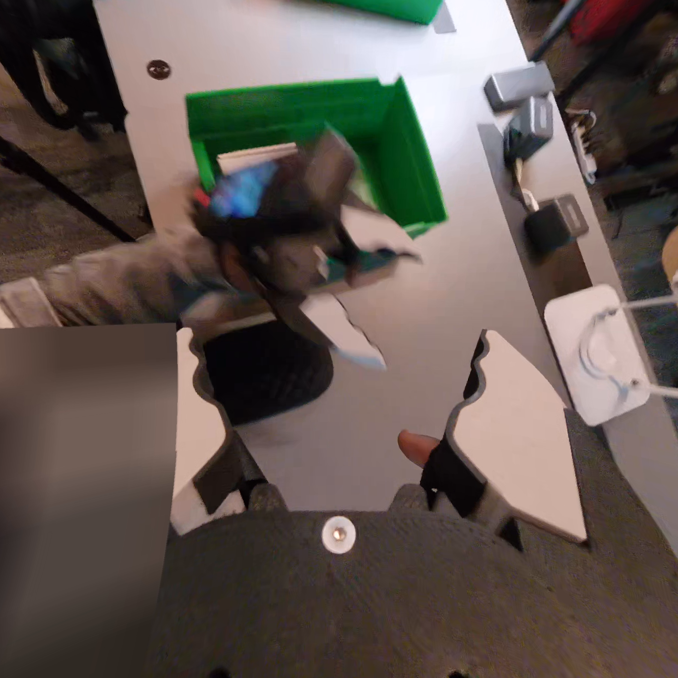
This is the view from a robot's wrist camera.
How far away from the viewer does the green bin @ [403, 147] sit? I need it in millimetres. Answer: Approx. 411 mm.
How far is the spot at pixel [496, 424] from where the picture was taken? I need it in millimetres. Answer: Approx. 76 mm.
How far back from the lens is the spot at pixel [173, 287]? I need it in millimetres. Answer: Approx. 249 mm.
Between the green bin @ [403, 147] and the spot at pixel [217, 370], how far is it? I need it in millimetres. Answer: Approx. 411 mm.
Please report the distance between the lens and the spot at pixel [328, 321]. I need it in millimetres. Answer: Approx. 214 mm.
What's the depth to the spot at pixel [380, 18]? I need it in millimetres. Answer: Approx. 525 mm.
